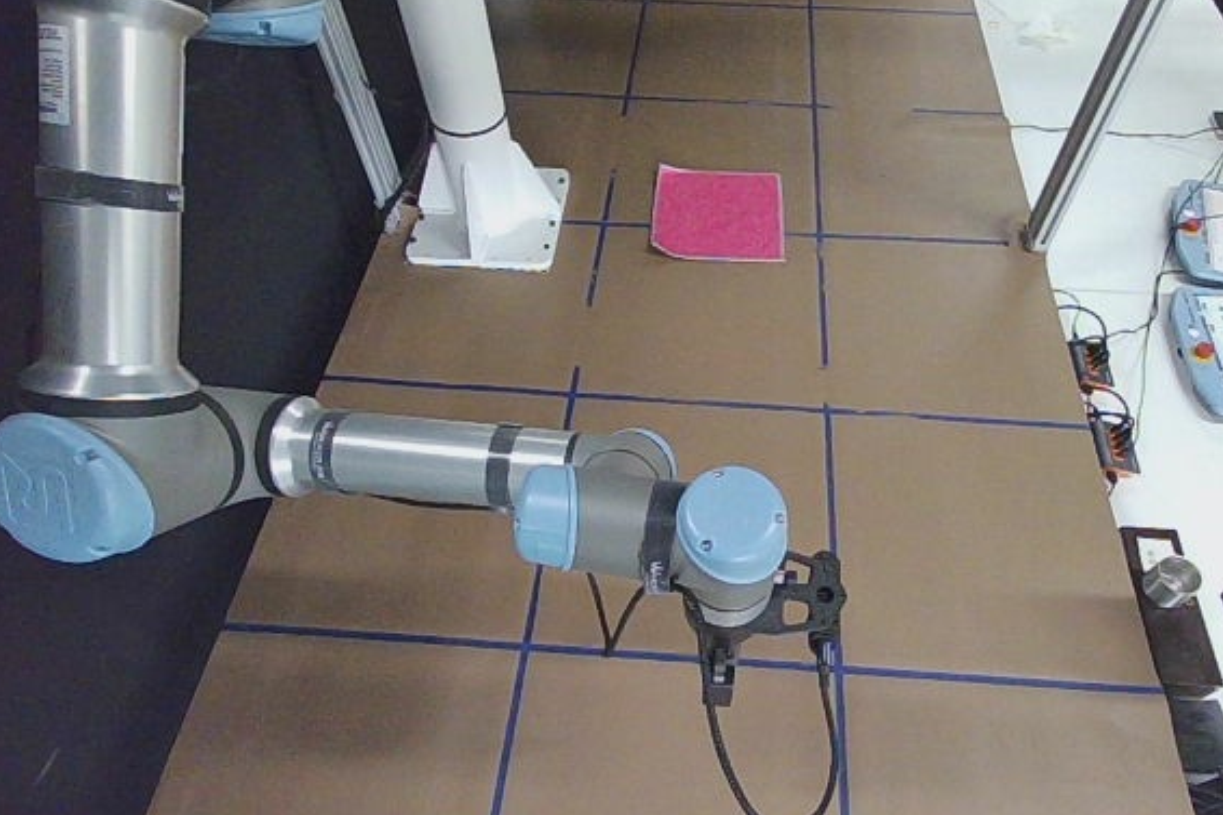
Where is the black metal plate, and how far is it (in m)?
(1180, 643), 1.063 m
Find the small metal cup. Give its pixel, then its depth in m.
(1167, 582), 1.079 m
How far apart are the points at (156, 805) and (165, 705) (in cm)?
21.0
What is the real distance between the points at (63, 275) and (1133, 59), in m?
1.279
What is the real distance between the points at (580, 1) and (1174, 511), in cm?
169.8
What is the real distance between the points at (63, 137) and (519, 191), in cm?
89.8
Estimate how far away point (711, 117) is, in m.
1.678
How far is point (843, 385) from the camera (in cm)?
126.1
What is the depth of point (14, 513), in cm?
57.8
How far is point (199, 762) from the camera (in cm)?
94.5
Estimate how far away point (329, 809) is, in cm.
91.3
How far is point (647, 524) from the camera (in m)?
0.555
